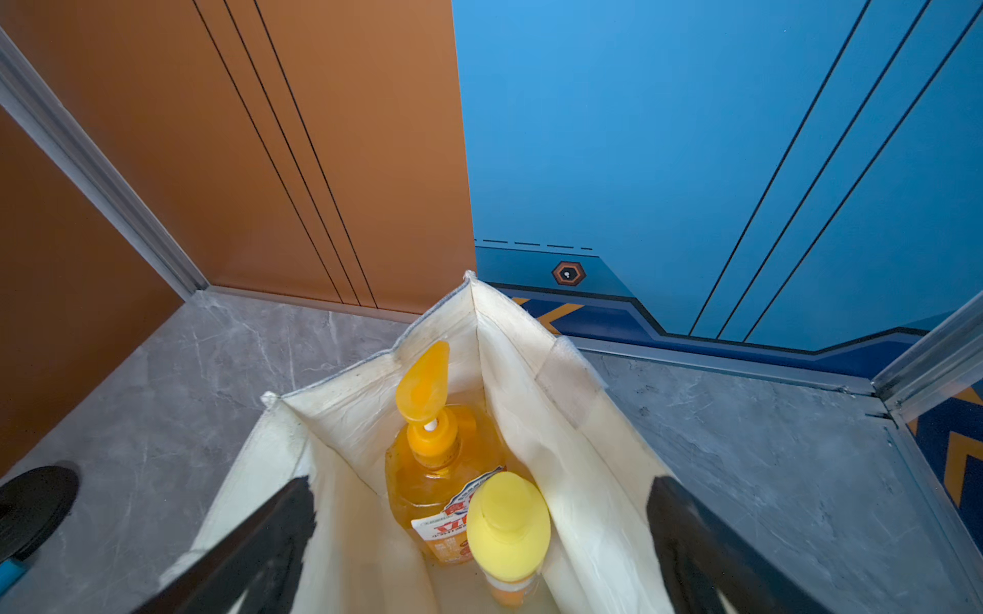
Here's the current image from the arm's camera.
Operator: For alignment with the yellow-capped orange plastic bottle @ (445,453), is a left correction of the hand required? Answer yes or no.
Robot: Yes
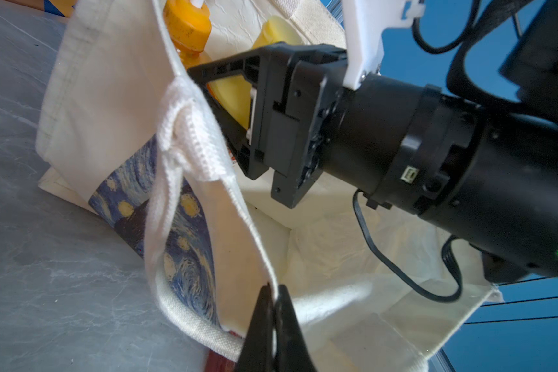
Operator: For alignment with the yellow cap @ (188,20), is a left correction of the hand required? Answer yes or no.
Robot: Yes
